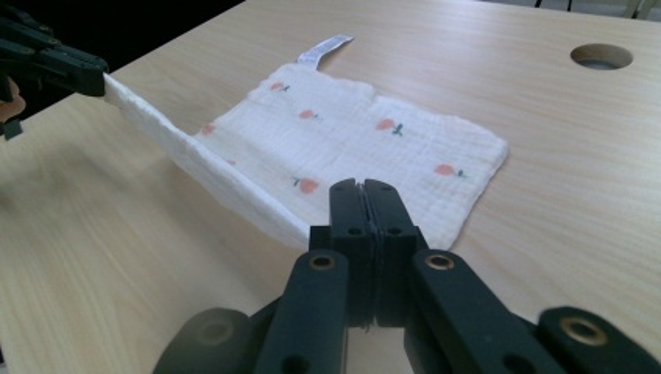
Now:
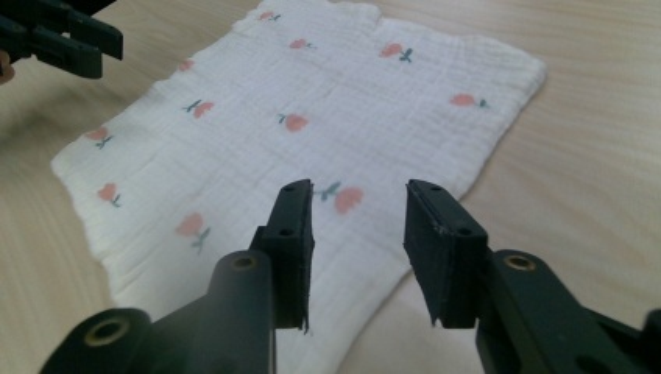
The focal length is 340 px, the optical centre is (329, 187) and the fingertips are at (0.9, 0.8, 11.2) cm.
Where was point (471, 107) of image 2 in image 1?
[451, 176]
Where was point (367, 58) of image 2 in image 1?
[365, 130]
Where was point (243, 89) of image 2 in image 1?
[261, 153]
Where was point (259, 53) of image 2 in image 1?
[272, 121]
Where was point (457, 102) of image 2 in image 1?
[440, 171]
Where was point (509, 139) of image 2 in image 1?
[481, 204]
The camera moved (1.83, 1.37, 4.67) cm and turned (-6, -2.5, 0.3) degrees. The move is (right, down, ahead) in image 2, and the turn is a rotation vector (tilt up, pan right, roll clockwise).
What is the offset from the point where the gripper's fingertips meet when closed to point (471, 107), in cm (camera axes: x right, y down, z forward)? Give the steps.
Same point in image 1: (451, 176)
Lens distortion: small
Corrected for the turn = (451, 176) rotated by (6, 2.5, -0.3) degrees = (469, 139)
Disparity in y = 139 - 107 = 32 px
Pixels from centre = 139 - 187 = -48 px
Depth = (focal length * move down - pixels from centre * move ahead) / disparity = (340 * 1.37 - (-48) * 4.67) / 32 = (465.8 - (-224.16)) / 32 = 689.96 / 32 = 21.6 cm
Right of the camera = (x - centre x) * depth / focal length = (471 - 329) * 21.6 / 340 = 9.0 cm
Down from the camera = (y - centre y) * depth / focal length = (107 - 187) * 21.6 / 340 = -5.1 cm
Offset = (right, down, depth) - fingertips = (9.0, -5.1, 21.6) - (0.9, 0.8, 11.2) = (8.1, -5.9, 10.4) cm
Between the fingers? no
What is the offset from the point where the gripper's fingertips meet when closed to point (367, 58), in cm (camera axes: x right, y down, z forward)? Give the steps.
Same point in image 1: (365, 130)
Lens distortion: small
Corrected for the turn = (365, 130) rotated by (6, 2.5, -0.3) degrees = (381, 92)
Disparity in y = 92 - 58 = 34 px
Pixels from centre = 92 - 187 = -95 px
Depth = (focal length * move down - pixels from centre * move ahead) / disparity = (340 * 1.37 - (-95) * 4.67) / 34 = (465.8 - (-443.65)) / 34 = 909.45 / 34 = 26.7 cm
Right of the camera = (x - centre x) * depth / focal length = (367 - 329) * 26.7 / 340 = 3.0 cm
Down from the camera = (y - centre y) * depth / focal length = (58 - 187) * 26.7 / 340 = -10.1 cm
Offset = (right, down, depth) - fingertips = (3.0, -10.1, 26.7) - (0.9, 0.8, 11.2) = (2.1, -10.9, 15.5) cm
Between the fingers? no
